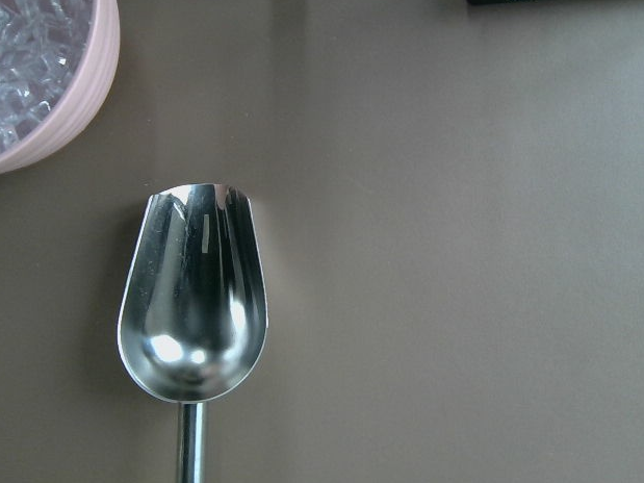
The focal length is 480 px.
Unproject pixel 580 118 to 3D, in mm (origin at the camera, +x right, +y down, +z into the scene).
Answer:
(183, -88, 341)

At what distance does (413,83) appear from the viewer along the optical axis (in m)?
0.34

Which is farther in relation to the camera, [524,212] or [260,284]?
[524,212]

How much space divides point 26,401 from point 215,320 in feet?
0.53

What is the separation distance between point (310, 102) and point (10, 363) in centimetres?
29.3

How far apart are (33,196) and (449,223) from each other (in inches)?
12.00

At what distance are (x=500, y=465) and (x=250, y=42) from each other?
0.35 m

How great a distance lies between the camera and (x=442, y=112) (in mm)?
344

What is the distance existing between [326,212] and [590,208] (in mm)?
188

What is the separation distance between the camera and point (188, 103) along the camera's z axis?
13.79 inches

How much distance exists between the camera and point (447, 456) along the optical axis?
34.5 centimetres

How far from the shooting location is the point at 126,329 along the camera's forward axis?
0.31 metres

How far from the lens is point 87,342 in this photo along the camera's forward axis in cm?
35.3

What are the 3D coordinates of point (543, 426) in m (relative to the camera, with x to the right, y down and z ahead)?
(0.158, 0.132, 0.343)

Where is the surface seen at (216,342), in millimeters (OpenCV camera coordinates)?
(-72, 70, 332)

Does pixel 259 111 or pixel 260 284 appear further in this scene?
pixel 259 111

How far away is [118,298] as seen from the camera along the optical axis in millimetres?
353

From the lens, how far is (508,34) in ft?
1.12

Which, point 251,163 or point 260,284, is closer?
point 260,284

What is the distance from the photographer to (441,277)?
34.5 cm

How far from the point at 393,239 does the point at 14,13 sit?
289 mm
